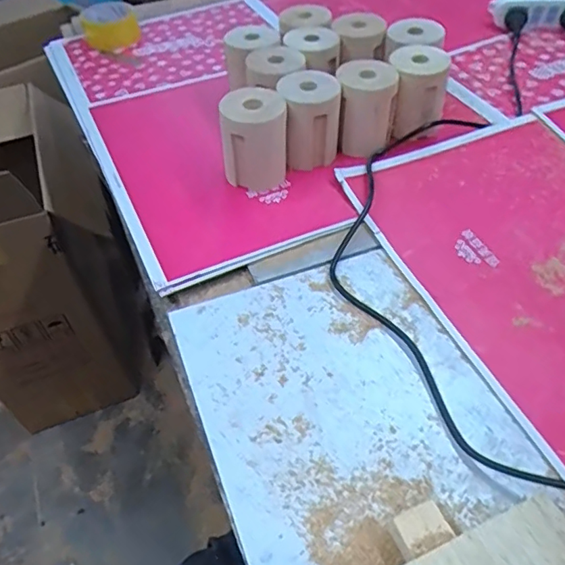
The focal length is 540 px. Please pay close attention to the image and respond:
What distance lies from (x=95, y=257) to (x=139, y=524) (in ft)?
1.872

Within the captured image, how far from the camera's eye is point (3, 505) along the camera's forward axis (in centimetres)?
115.8

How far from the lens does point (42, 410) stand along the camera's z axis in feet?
4.047

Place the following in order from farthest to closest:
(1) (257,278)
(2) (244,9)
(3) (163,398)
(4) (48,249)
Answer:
(3) (163,398), (2) (244,9), (4) (48,249), (1) (257,278)

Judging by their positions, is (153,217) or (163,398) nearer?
(153,217)

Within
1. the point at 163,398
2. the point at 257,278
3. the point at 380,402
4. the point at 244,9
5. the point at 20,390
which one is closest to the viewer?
the point at 380,402

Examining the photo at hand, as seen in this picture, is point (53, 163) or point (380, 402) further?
point (53, 163)

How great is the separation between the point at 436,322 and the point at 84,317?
785 mm

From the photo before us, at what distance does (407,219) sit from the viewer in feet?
2.105

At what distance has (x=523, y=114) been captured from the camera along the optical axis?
76.6cm

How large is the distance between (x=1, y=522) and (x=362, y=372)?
1011 mm

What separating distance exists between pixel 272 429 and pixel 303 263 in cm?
20.5

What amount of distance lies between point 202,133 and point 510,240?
1.425 feet

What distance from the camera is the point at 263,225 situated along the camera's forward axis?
2.129 ft

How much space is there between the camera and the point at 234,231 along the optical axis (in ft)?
2.113

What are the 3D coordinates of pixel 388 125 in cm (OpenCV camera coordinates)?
(13.8, -20.5, 70.4)

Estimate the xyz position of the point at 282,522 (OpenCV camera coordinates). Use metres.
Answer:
(0.000, 0.187, 0.421)

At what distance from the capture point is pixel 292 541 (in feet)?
1.353

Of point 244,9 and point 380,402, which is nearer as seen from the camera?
point 380,402

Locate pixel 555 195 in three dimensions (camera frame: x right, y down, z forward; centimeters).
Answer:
(33.7, -10.7, 66.6)

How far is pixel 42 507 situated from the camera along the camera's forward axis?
114.8cm

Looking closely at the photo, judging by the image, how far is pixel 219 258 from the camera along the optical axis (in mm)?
608

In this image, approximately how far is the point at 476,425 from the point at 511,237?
25.1 centimetres
